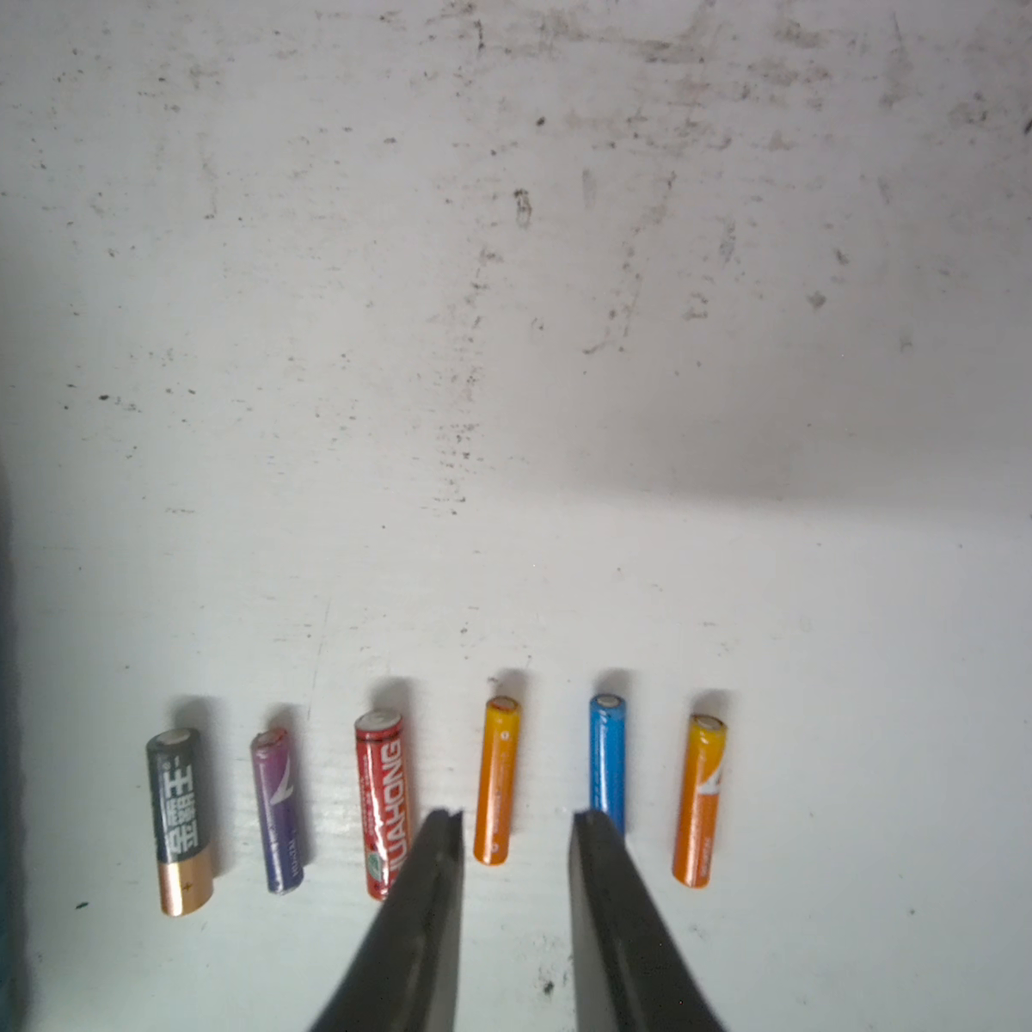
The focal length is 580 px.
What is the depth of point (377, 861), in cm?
16.0
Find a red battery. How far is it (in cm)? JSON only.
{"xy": [383, 771], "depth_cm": 15.7}
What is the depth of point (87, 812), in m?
0.18
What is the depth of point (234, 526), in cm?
16.6
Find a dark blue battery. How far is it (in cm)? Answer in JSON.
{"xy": [273, 754], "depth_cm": 16.3}
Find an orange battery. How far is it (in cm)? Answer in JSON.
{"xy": [703, 746], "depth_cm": 15.5}
